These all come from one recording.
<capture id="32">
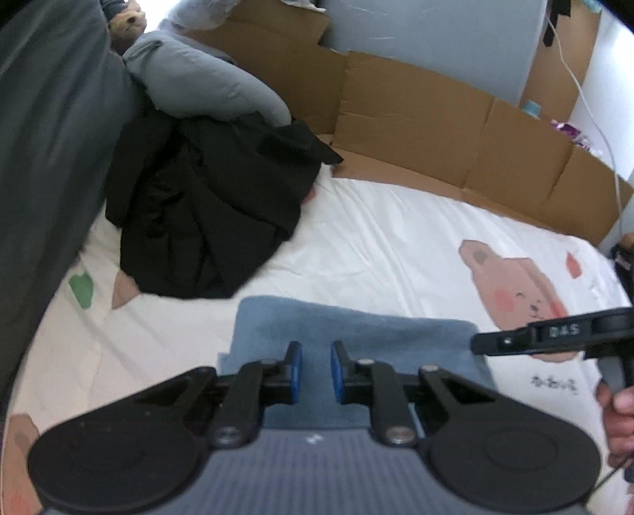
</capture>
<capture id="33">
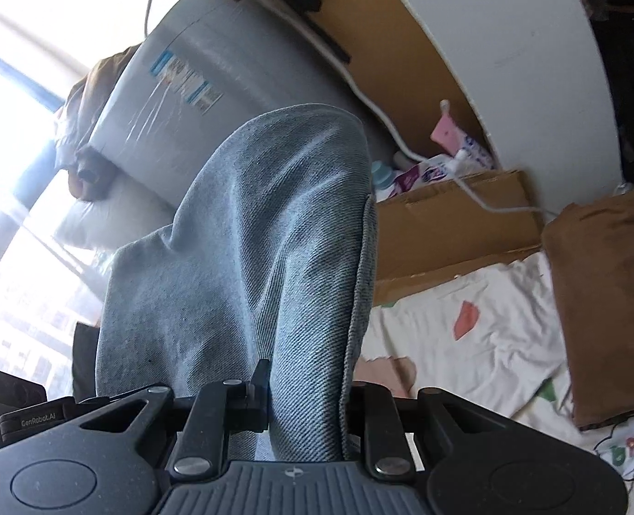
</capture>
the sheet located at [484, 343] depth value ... 57.8 cm
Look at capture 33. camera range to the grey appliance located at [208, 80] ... 55.5 cm
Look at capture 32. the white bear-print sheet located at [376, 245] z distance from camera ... 35.0 cm
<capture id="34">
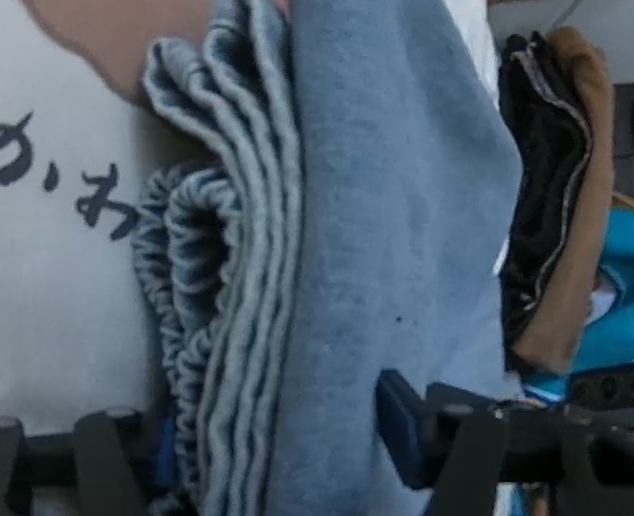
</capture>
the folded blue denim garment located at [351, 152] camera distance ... 11.4 cm
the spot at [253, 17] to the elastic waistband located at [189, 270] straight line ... 6.4 cm
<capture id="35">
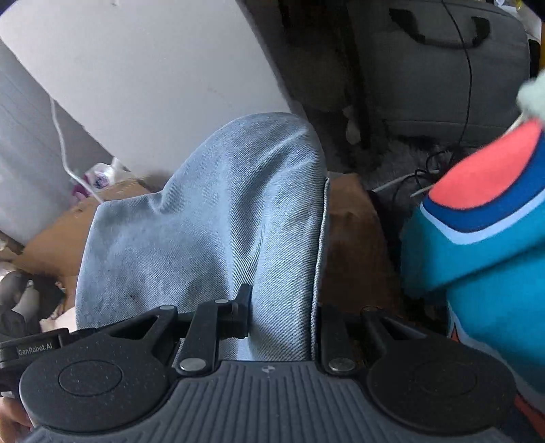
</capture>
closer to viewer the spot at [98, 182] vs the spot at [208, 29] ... the spot at [208, 29]
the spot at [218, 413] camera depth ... 3.9 cm
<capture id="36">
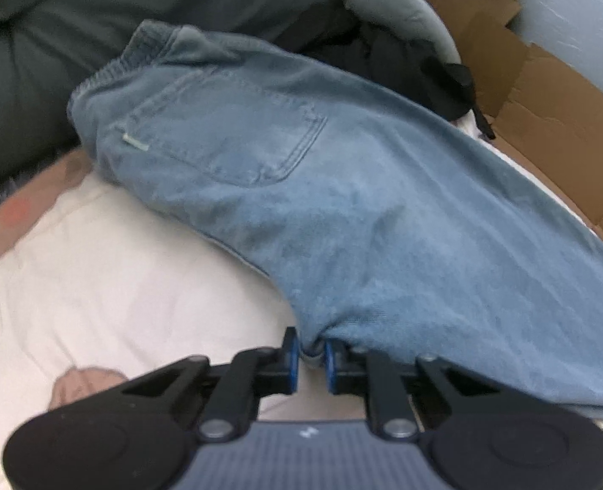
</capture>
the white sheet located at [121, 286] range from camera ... 17.9 cm
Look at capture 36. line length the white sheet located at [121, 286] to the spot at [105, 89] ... 20.0 cm
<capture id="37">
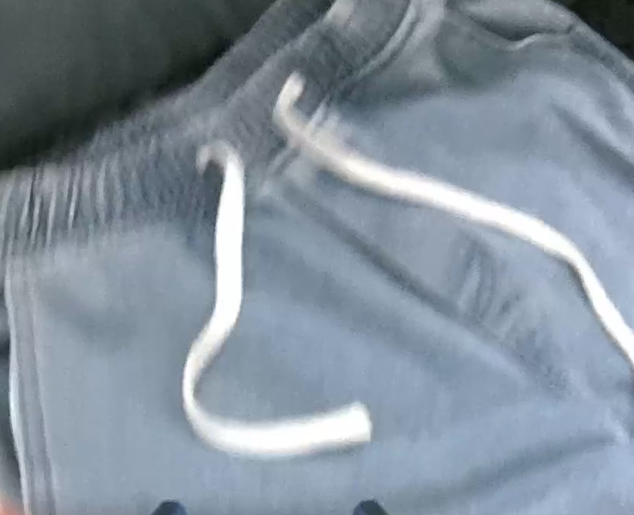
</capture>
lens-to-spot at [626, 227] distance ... 34.4 cm
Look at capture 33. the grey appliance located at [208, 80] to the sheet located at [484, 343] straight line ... 70.6 cm
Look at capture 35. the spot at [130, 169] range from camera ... 30.2 cm
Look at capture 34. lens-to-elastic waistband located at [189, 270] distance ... 13.0 cm
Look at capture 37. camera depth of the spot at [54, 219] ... 24.4 cm
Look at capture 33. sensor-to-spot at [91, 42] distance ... 85.3 cm
